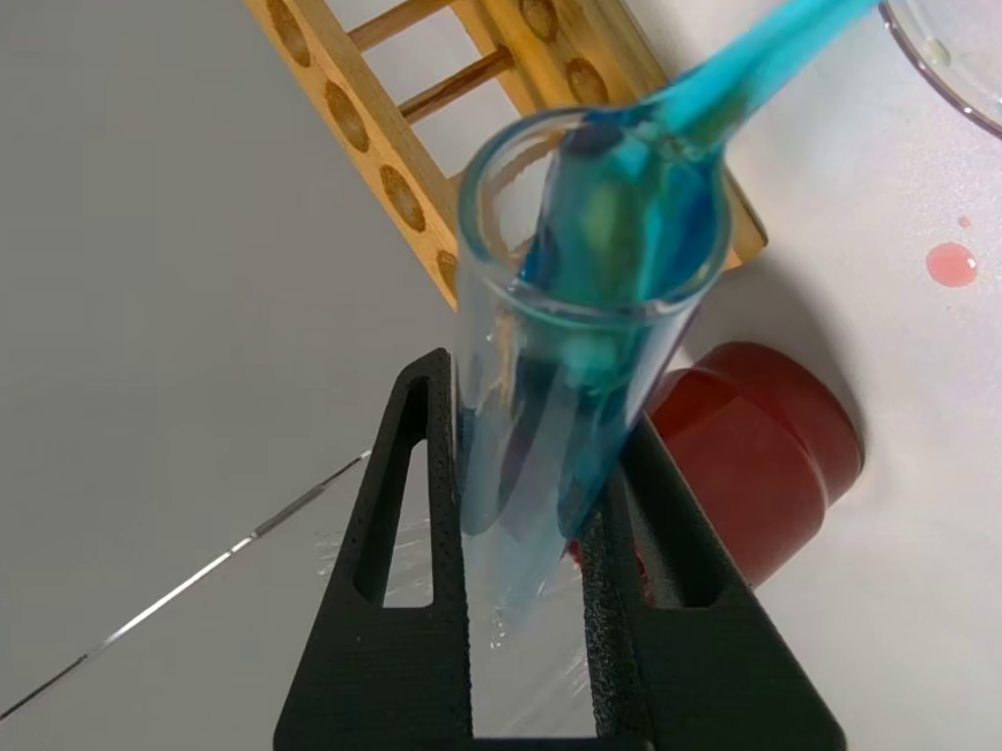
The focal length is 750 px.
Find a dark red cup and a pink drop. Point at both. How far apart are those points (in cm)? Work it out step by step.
Dark red cup: at (752, 456), depth: about 24.5 cm
Pink drop: at (950, 262), depth: about 18.9 cm
Gap across the image: about 6.0 cm
Depth gap = 24.5 - 18.9 = 5.6 cm
Distance = sqrt(gap across the image^2 + depth gap^2) = sqrt(6.0^2 + 5.6^2) = 8.2 cm
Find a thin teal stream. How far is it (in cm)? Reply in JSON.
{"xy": [752, 58], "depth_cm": 19.3}
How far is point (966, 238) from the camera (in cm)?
18.2
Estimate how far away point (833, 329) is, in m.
0.237
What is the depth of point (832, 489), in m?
0.258
